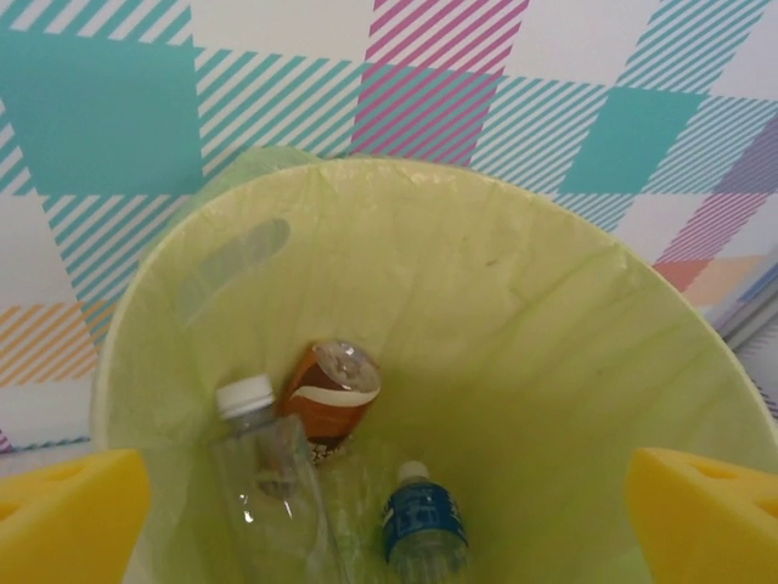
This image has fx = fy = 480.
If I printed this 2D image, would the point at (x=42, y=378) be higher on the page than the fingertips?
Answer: yes
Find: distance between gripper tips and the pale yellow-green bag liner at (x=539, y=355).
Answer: about 24.6 cm
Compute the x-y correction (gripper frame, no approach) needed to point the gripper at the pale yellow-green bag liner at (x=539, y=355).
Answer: right by 10.4 cm, then down by 10.3 cm
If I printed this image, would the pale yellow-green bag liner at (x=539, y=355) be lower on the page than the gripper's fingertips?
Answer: no
